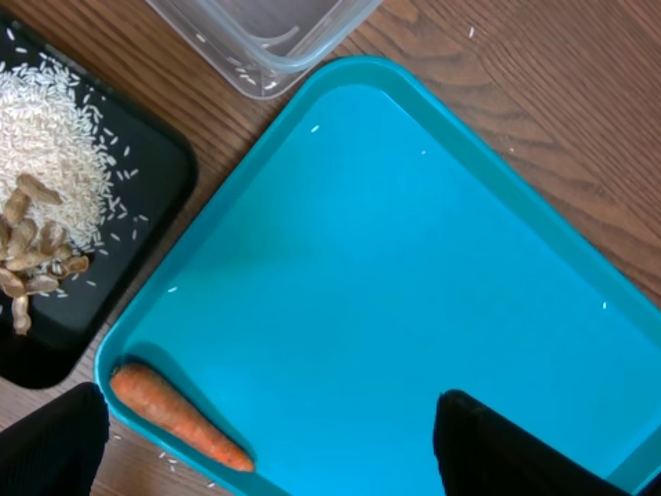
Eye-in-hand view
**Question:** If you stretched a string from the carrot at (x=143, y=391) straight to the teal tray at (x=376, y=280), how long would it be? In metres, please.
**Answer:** 0.176 m

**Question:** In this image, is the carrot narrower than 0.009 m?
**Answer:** no

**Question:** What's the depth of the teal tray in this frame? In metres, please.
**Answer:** 0.318 m

